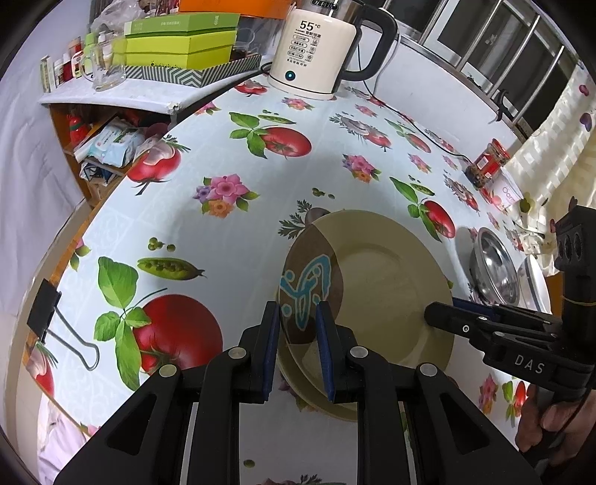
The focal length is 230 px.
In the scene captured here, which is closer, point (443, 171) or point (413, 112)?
point (443, 171)

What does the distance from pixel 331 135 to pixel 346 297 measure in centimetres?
25.6

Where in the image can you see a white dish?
(536, 283)

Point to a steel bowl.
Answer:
(491, 269)

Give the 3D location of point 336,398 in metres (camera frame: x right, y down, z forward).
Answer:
(0.013, 0.048, 0.063)

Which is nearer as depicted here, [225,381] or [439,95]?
[225,381]

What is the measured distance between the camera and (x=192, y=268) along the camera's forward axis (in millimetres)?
162

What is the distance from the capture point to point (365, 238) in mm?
171

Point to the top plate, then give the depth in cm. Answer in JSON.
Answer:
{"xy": [387, 283], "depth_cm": 16.6}

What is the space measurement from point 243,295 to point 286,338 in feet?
0.20

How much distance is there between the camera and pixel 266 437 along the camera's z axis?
0.12 meters

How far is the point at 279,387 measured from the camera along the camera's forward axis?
0.449 feet

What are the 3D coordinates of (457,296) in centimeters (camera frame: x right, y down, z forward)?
(19.6, 5.6, 22.4)

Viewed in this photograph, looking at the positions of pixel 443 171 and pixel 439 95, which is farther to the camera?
pixel 439 95

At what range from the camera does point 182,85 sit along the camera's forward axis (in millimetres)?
305

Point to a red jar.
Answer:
(488, 164)

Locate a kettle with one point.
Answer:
[313,49]

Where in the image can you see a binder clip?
[48,320]

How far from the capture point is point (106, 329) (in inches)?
4.64

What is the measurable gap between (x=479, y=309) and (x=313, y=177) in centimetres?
21.4

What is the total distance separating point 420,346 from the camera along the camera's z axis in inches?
5.79

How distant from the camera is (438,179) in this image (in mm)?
356

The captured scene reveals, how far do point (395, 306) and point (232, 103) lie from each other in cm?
34.7
